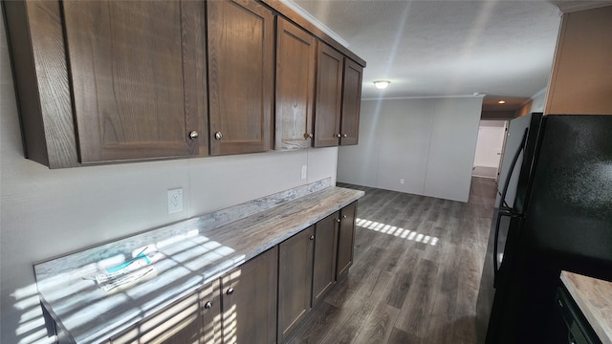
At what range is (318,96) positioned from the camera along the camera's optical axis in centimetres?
191

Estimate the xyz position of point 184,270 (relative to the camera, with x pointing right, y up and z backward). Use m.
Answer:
(-0.53, -0.43, -1.09)

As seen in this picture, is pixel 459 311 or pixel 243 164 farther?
pixel 459 311

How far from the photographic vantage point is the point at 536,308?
148cm

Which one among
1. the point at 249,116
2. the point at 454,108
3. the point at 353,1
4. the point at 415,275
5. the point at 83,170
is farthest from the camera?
the point at 454,108

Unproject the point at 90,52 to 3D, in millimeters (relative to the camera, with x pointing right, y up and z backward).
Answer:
(-666, 371, -774)

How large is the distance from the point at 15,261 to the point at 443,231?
179 inches

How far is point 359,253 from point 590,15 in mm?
2851

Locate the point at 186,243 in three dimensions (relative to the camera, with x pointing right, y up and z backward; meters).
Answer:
(-0.63, -0.38, -1.33)

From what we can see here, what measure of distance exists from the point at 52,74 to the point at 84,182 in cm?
48

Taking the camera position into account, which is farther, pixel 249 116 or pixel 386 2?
pixel 386 2

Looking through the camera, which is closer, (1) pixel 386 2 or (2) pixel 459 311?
(1) pixel 386 2

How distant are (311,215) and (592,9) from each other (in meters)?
2.29

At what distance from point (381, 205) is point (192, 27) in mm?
4787

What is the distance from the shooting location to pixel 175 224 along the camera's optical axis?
1.34 m

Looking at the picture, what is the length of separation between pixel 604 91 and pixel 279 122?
7.00 ft

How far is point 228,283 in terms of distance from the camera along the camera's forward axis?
1194mm

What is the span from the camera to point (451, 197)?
18.6 ft

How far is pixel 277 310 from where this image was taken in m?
1.60

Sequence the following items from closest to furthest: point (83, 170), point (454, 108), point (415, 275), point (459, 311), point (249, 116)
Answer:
point (83, 170)
point (249, 116)
point (459, 311)
point (415, 275)
point (454, 108)

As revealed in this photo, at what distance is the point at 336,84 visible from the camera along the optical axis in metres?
2.11

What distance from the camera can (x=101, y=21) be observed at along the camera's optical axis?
2.59 feet

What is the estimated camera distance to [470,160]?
17.5 ft
